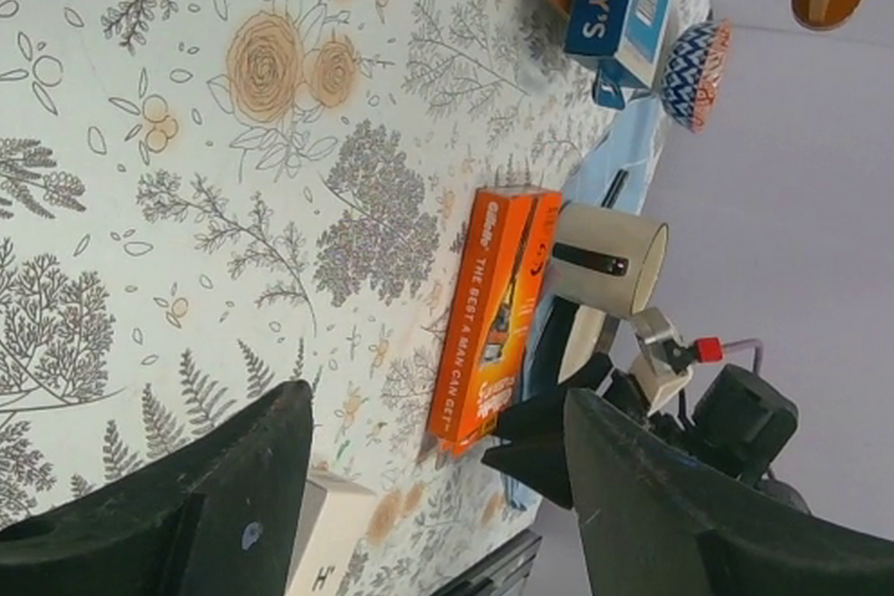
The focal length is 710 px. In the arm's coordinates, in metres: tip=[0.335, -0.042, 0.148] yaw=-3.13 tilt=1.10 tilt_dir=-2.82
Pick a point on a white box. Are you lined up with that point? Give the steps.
White box: at (338, 506)
Spot straight below the gripper: (34, 252)
Offset right in the picture ≈ 0.081 m
Offset up in the picture ≈ -0.173 m
Picture right, in the arm's axes = (cos(yaw), sin(yaw)) = (cos(-3.13), sin(-3.13)) = (-1.000, -0.012)
Picture up, in the arm's axes = (-sin(yaw), cos(yaw)) = (0.012, -1.000)
Move = offset right * picture right + offset up * picture up = 0.081 * (-1.000, -0.012) + (-0.173) * (0.012, -1.000) = (-0.083, 0.172) m
Goal = tip + move = (0.335, -0.042) + (-0.083, 0.172) = (0.252, 0.130) m
Distance to move = sqrt((-0.083)^2 + 0.172^2) = 0.191 m
Lined up (within 0.02 m)? 0.191 >= 0.02, so no
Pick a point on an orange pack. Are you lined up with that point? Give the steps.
Orange pack: at (515, 219)
Spot straight below the gripper: (34, 252)
Offset right in the picture ≈ 0.291 m
Offset up in the picture ≈ -0.111 m (measured in the arm's xy plane; from this camera angle, the point appears above the landing spot)
Picture right, in the arm's axes = (cos(yaw), sin(yaw)) = (cos(-3.13), sin(-3.13)) = (-1.000, -0.012)
Picture up, in the arm's axes = (-sin(yaw), cos(yaw)) = (0.012, -1.000)
Move = offset right * picture right + offset up * picture up = 0.291 * (-1.000, -0.012) + (-0.111) * (0.012, -1.000) = (-0.292, 0.108) m
Goal = tip + move = (0.335, -0.042) + (-0.292, 0.108) = (0.043, 0.066) m
Distance to move = sqrt((-0.292)^2 + 0.108^2) = 0.311 m
Lined up (within 0.02 m)? 0.311 >= 0.02, so no
